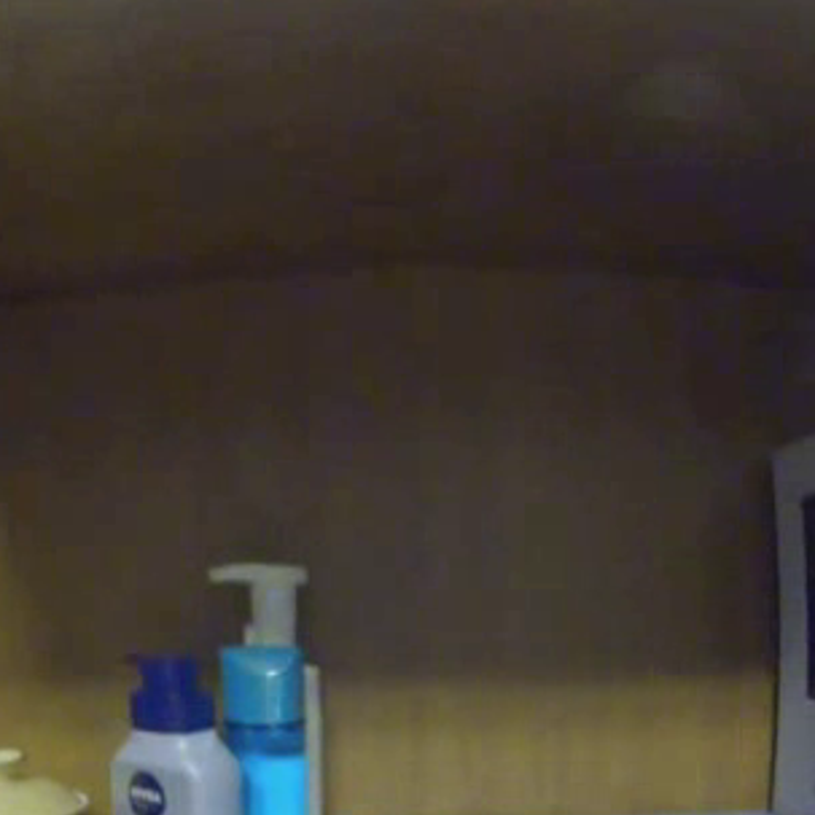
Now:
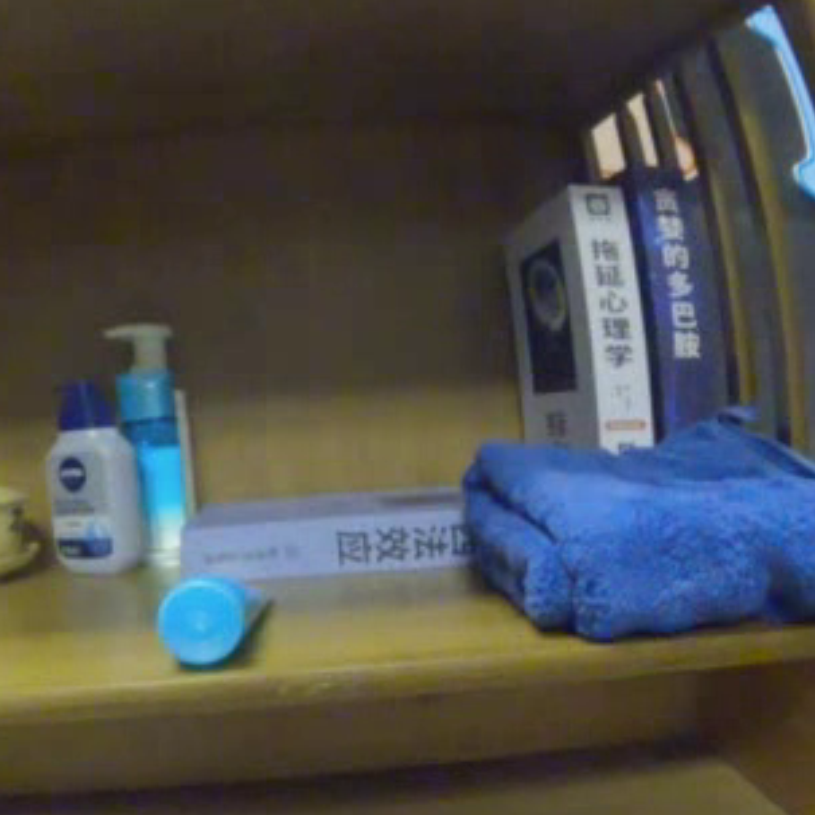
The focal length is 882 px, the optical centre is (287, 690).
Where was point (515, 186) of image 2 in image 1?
[788, 376]
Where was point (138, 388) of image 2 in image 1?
[251, 673]
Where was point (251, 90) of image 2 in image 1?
[440, 206]
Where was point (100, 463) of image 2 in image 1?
[187, 787]
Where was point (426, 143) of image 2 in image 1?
[668, 305]
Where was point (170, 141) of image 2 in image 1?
[319, 279]
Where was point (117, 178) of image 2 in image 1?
[242, 330]
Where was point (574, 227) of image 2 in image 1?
out of view
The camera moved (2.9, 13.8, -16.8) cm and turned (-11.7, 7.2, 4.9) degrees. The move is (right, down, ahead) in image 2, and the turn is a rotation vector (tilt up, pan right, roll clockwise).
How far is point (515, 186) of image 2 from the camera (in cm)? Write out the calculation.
In image 1: (788, 376)
Lens distortion: too large to triangulate
Estimated depth ≈ 54.9 cm
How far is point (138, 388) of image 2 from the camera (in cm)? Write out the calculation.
In image 1: (251, 673)
Lens distortion: too large to triangulate
Estimated depth ≈ 51.8 cm
